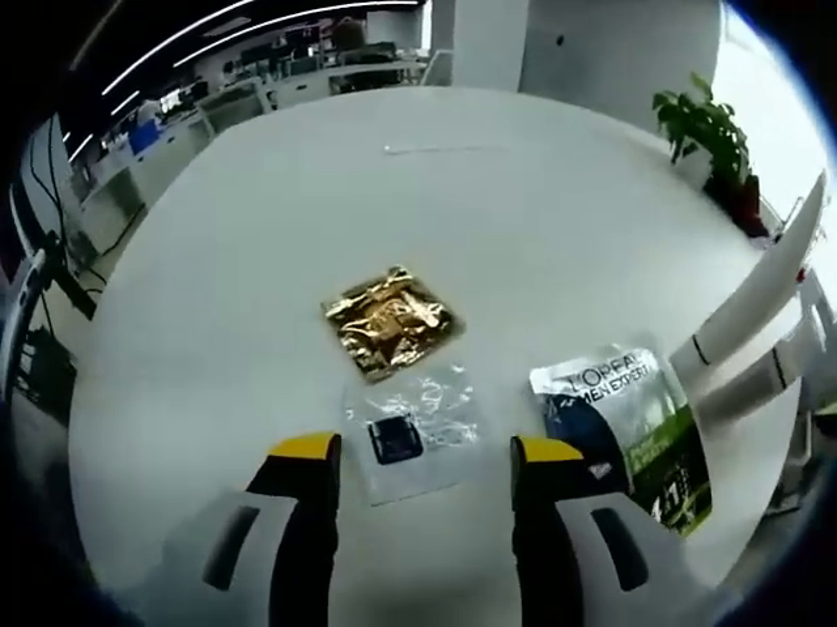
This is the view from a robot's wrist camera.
Measure the width of the small gold wrapper from the image. Give it in meters. No need to be exact. Number only. 0.06
